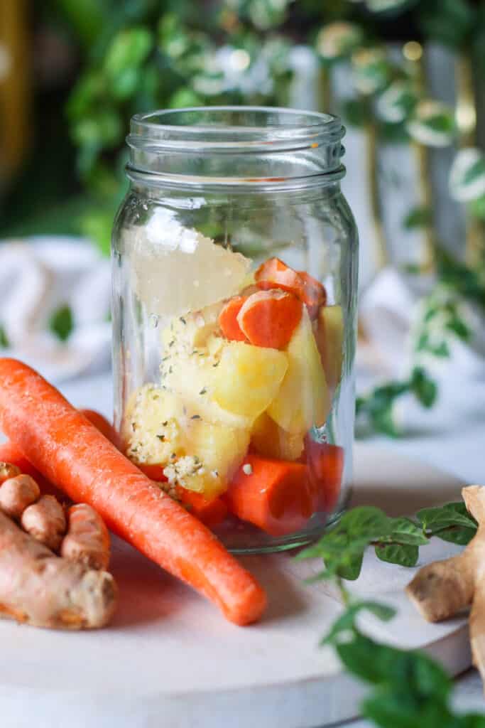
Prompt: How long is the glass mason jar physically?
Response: 17.1 cm.

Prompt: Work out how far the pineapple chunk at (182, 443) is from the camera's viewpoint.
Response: 60.7 cm.

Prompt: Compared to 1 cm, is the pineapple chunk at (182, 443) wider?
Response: Yes.

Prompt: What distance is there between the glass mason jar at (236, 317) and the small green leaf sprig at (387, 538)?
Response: 10.1 cm.

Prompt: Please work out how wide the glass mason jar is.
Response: 9.2 cm.

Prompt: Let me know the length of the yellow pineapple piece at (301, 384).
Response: 4.7 cm.

